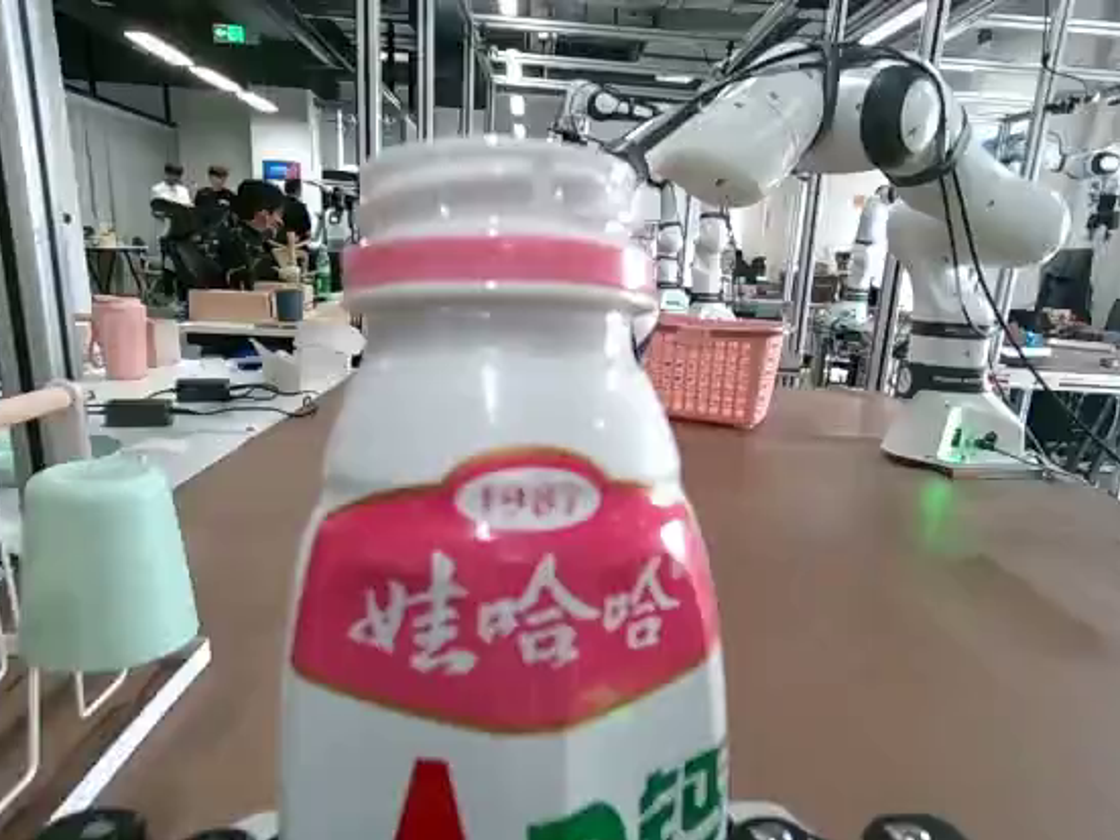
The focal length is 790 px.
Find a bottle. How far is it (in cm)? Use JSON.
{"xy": [505, 609], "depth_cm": 8.1}
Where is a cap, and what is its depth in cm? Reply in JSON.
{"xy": [496, 186], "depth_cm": 8.8}
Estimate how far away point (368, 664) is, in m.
0.08
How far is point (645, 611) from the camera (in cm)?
8.8
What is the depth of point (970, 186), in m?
0.98
